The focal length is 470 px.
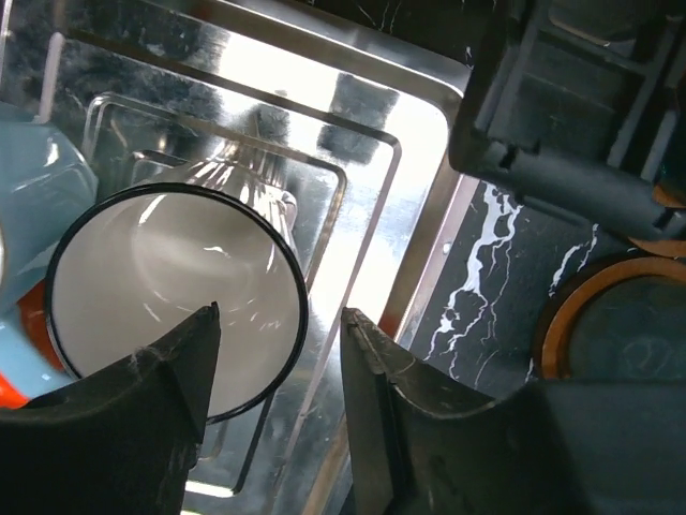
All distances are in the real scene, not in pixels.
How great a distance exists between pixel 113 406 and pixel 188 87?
19.0 centimetres

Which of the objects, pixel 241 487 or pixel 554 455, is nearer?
pixel 554 455

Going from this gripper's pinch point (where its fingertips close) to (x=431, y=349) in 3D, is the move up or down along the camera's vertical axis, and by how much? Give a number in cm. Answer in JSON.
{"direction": "down", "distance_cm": 3.6}

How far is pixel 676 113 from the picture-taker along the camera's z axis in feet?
0.385

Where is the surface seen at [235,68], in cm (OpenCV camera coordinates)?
(-5.2, -9.1, 22.1)

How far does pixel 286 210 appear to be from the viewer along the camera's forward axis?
24.5 centimetres

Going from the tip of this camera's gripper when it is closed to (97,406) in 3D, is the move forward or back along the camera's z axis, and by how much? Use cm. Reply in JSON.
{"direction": "back", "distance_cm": 8.1}

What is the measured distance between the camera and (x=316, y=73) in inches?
8.95

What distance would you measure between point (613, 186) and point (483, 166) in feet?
0.096

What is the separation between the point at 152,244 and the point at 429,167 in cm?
14.7

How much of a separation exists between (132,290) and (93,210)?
0.146 ft

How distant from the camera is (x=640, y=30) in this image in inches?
4.60

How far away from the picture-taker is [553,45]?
0.366 feet

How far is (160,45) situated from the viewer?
0.212 m

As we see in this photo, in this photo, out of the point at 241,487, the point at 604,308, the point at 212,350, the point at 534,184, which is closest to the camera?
the point at 534,184

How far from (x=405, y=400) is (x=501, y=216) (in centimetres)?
21.5

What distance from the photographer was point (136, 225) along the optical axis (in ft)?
0.542

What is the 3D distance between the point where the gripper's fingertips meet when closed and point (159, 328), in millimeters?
57

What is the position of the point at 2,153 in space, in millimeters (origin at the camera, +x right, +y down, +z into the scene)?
(-102, -31, 129)

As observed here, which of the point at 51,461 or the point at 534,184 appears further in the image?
the point at 534,184

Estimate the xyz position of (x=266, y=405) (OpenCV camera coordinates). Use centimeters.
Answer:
(-4.7, 9.0, 27.9)

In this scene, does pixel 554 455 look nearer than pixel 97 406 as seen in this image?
Yes

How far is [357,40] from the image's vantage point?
0.722 ft

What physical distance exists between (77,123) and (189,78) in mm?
59

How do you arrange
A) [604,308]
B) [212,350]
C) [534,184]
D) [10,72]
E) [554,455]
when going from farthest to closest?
[604,308] → [10,72] → [212,350] → [534,184] → [554,455]

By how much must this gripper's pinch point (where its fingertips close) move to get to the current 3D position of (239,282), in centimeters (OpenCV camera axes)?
(-2.1, -0.9, 4.0)

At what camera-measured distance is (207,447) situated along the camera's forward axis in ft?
0.926
